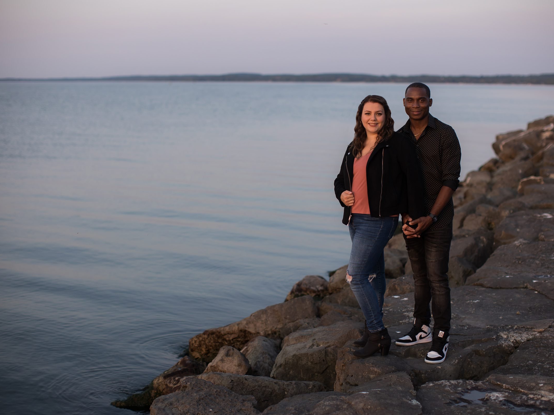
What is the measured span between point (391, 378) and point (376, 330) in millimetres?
428

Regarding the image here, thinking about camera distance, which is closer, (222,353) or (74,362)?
(222,353)

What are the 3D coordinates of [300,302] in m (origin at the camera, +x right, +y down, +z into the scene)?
(0.26, 1.09, 6.50)

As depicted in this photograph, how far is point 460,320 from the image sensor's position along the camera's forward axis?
4.78 meters

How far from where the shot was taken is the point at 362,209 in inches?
151

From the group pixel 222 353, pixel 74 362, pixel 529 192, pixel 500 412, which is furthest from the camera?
pixel 529 192

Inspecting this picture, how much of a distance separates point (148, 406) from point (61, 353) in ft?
6.02

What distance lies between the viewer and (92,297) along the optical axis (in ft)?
27.5

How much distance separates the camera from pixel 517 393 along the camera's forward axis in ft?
11.2

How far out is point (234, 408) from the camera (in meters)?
3.78

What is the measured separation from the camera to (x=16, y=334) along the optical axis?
7.15 metres

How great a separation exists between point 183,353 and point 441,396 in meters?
3.97

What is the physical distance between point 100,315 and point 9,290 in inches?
69.6

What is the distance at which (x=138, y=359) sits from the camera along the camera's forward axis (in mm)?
6590

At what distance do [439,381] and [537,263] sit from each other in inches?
130

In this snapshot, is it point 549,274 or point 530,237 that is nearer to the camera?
point 549,274

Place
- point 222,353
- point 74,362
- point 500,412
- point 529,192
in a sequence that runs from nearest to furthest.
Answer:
point 500,412 → point 222,353 → point 74,362 → point 529,192

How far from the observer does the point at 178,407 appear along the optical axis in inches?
149

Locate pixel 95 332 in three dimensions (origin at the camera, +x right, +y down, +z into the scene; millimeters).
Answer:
(-2301, 1591, 7264)

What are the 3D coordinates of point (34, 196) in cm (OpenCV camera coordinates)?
(-608, -26, 1439)

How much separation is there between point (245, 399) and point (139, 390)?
7.67ft

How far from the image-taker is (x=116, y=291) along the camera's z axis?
8.66 m

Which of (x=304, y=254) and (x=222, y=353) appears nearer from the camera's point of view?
(x=222, y=353)
